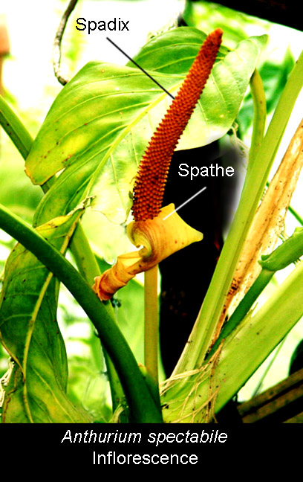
Question: Can the hand, opened 20 millimetres, get around the yellow spathe at column 150, row 251? (yes/no)
Answer: no

Question: Give the depth of the yellow spathe at column 150, row 251 relative to the camera.
Answer: ~607 millimetres

